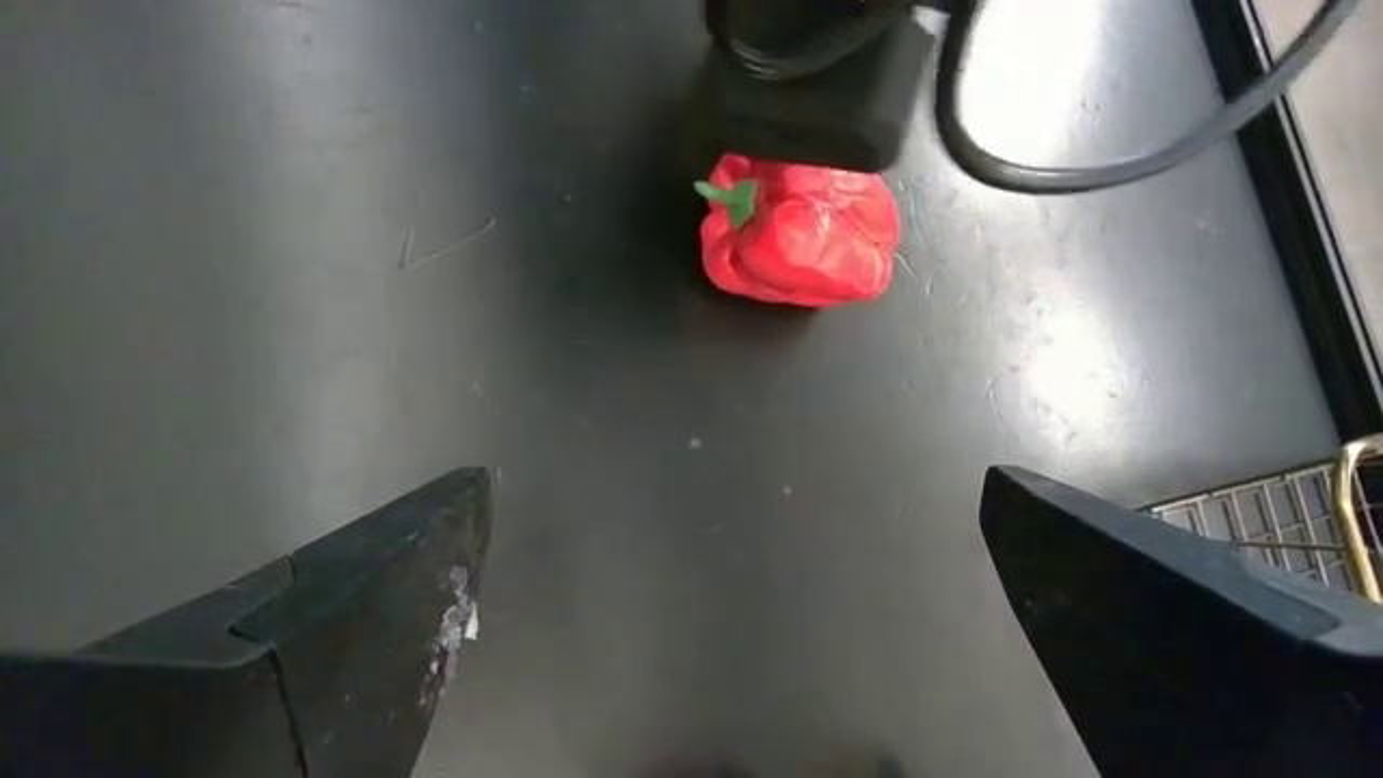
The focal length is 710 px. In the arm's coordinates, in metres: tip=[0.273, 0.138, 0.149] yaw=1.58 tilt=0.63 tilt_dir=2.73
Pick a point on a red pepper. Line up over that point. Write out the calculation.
Red pepper: pixel (800, 227)
Spot straight below the gripper: (595, 529)
Gap right in the picture ≈ 0.060 m
Gap up in the picture ≈ 0.104 m
Picture right, in the arm's axes = (cos(yaw), sin(yaw)) = (cos(1.58), sin(1.58)) = (-0.009, 1.000)
Picture up, in the arm's axes = (-sin(yaw), cos(yaw)) = (-1.000, -0.009)
Move = gap right × picture right + gap up × picture up = 0.060 × (-0.009, 1.000) + 0.104 × (-1.000, -0.009) = (-0.105, 0.059) m
Goal = tip + move = (0.273, 0.138) + (-0.105, 0.059) = (0.168, 0.197) m
Length of the move = √((-0.105)² + 0.059²) = 0.120 m
Lined up to begin with (within 0.02 m)? 0.120 ≥ 0.02, so no
